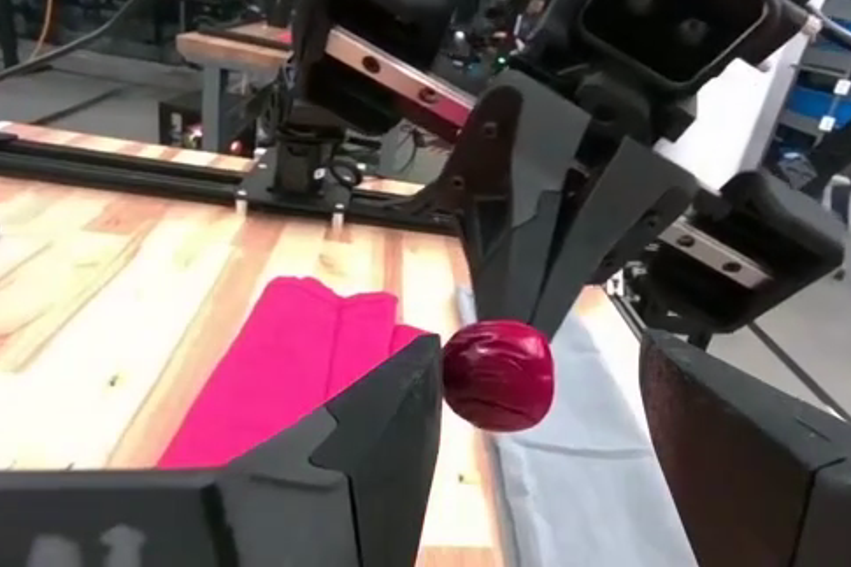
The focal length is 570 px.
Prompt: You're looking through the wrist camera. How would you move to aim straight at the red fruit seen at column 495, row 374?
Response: left 8 millimeters / down 4 millimeters

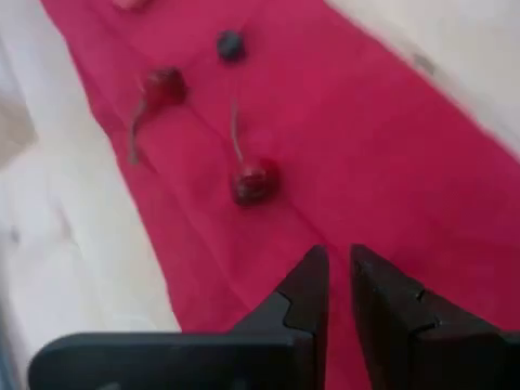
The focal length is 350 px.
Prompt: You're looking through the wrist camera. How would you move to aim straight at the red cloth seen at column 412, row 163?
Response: right 30 millimeters / up 21 millimeters

